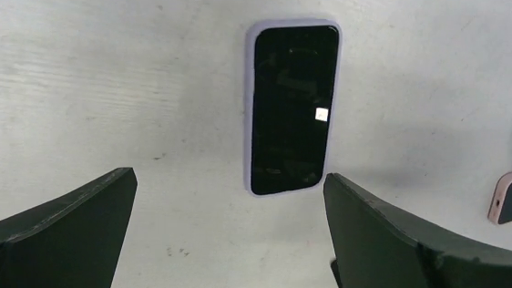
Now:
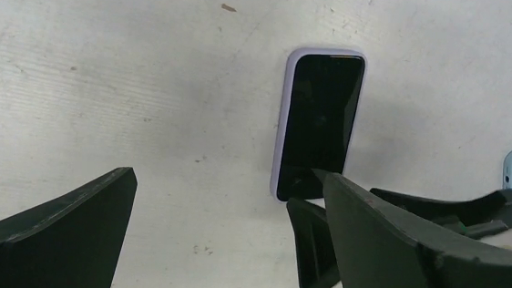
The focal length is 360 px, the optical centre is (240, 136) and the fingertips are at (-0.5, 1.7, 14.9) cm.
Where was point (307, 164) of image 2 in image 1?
[282, 152]
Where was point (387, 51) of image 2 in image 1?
[367, 16]
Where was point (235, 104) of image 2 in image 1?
[191, 92]
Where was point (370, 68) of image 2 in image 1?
[347, 39]
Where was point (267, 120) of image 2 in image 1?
[231, 107]
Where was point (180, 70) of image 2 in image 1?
[120, 59]
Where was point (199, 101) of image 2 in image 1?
[148, 92]
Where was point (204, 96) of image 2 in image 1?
[153, 86]
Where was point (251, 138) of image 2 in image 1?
[216, 129]
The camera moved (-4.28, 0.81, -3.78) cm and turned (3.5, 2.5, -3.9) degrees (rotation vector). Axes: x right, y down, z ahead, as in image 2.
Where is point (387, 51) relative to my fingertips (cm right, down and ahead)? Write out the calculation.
Same point in image 1: (367, 16)
Lens distortion: small
Corrected for the turn = (367, 16) rotated by (-3.5, -2.5, 3.9) degrees = (354, 50)
Parallax in x = 354 − 387 = -33 px
Pixels from centre = 354 − 240 = 114 px
Depth = (focal length × move right − pixels from centre × move ahead) / parallax = (360 × (-4.28) − 114 × (-3.78)) / (-33) = (-1540.8 − (-430.92)) / (-33) = -1109.88 / (-33) = 33.6 cm
Right of the camera ≈ 13.9 cm
Down from the camera ≈ -8.0 cm
From the fingertips = (right, down, depth) − fingertips = (13.9, -8.0, 33.6) − (-0.5, 1.7, 14.9) = (14.4, -9.7, 18.7) cm
Is that point where the fingertips would close? no
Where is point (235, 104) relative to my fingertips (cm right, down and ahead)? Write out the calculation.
Same point in image 1: (191, 92)
Lens distortion: small
Corrected for the turn = (191, 92) rotated by (-3.5, -2.5, 3.9) degrees = (178, 110)
Parallax in x = 178 − 235 = -57 px
Pixels from centre = 178 − 240 = -62 px
Depth = (focal length × move right − pixels from centre × move ahead) / parallax = (360 × (-4.28) − (-62) × (-3.78)) / (-57) = (-1540.8 − 234.36) / (-57) = -1775.16 / (-57) = 31.1 cm
Right of the camera = (x − centre x) × depth / focal length = (235 − 240) × 31.1 / 360 = -0.4 cm
Down from the camera = (y − centre y) × depth / focal length = (104 − 136) × 31.1 / 360 = -2.8 cm
From the fingertips = (right, down, depth) − fingertips = (-0.4, -2.8, 31.1) − (-0.5, 1.7, 14.9) = (0.1, -4.5, 16.2) cm
Is that point where the fingertips would close? no
